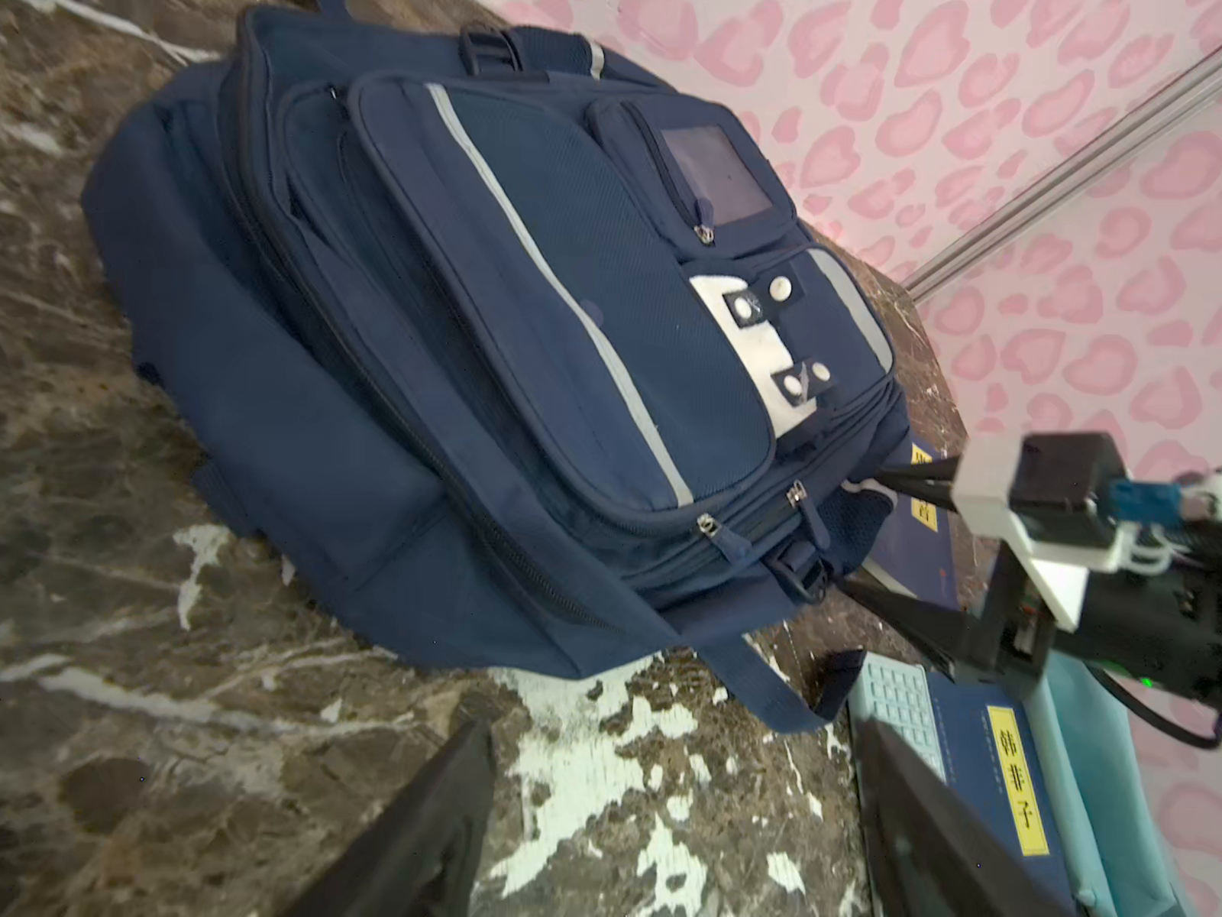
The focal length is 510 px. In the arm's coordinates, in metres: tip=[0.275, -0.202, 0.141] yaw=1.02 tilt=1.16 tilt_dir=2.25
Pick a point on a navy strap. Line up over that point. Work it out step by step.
Navy strap: at (733, 657)
Spot straight below the gripper: (436, 786)
Error right in the image ≈ 0.134 m
Error up in the image ≈ 0.057 m
Image right, in the arm's axes = (cos(yaw), sin(yaw)) = (cos(1.02), sin(1.02)) = (0.523, 0.852)
Image up, in the arm's axes = (-sin(yaw), cos(yaw)) = (-0.852, 0.523)
Move = error right × image right + error up × image up = 0.134 × (0.523, 0.852) + 0.057 × (-0.852, 0.523) = (0.022, 0.144) m
New position = tip + move = (0.275, -0.202) + (0.022, 0.144) = (0.297, -0.058) m
Length of the move = √(0.022² + 0.144²) = 0.146 m
Lined up already (within 0.02 m)? 0.146 ≥ 0.02, so no
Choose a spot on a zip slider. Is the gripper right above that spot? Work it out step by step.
Zip slider: at (800, 501)
Spot straight below the gripper: (436, 786)
Error right in the image ≈ 0.155 m
Error up in the image ≈ 0.132 m
Image right, in the arm's axes = (cos(yaw), sin(yaw)) = (cos(1.02), sin(1.02)) = (0.523, 0.852)
Image up, in the arm's axes = (-sin(yaw), cos(yaw)) = (-0.852, 0.523)
Move = error right × image right + error up × image up = 0.155 × (0.523, 0.852) + 0.132 × (-0.852, 0.523) = (-0.031, 0.201) m
New position = tip + move = (0.275, -0.202) + (-0.031, 0.201) = (0.244, -0.001) m
Length of the move = √((-0.031)² + 0.201²) = 0.203 m
Lined up (within 0.02 m)? 0.203 ≥ 0.02, so no
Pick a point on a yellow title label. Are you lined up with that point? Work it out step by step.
Yellow title label: at (1003, 720)
Spot straight below the gripper: (436, 786)
Error right in the image ≈ 0.433 m
Error up in the image ≈ 0.050 m
Image right, in the arm's axes = (cos(yaw), sin(yaw)) = (cos(1.02), sin(1.02)) = (0.523, 0.852)
Image up, in the arm's axes = (-sin(yaw), cos(yaw)) = (-0.852, 0.523)
Move = error right × image right + error up × image up = 0.433 × (0.523, 0.852) + 0.050 × (-0.852, 0.523) = (0.184, 0.395) m
New position = tip + move = (0.275, -0.202) + (0.184, 0.395) = (0.459, 0.193) m
Length of the move = √(0.184² + 0.395²) = 0.436 m
Lined up (within 0.02 m)? 0.436 ≥ 0.02, so no
